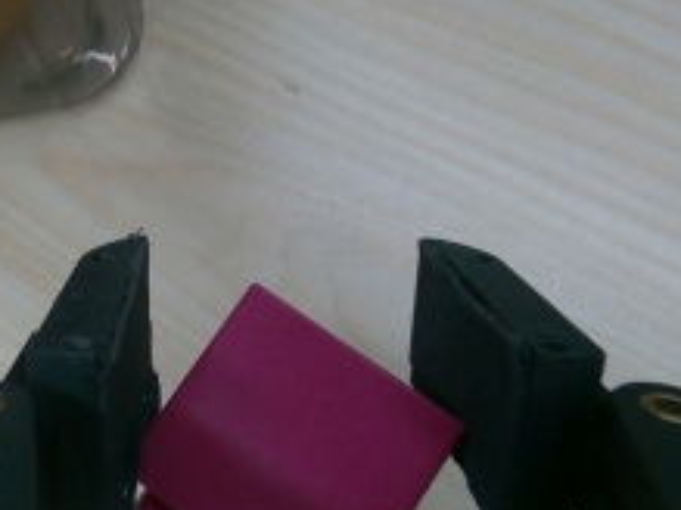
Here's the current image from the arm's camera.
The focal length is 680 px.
(1) Estimate how far from the lens the point at (632,318) is. Tell me briefly.
Solution: That's 183 mm.
(2) Estimate the camera's range to the magenta brick seen at (290,440). Tell me briefly.
Solution: The magenta brick seen at (290,440) sits about 87 mm away.
(3) Given 400 mm, is the point at (7,250) nearer the camera than that?
Solution: yes
(4) distance from the point at (632,318) to the magenta brick seen at (290,440)? Tell me briefly.
Solution: Estimated: 124 mm.
(5) The point at (461,38) and the point at (73,496): which of them is farther from the lens? Tell me briefly.
Solution: The more distant is the point at (461,38).
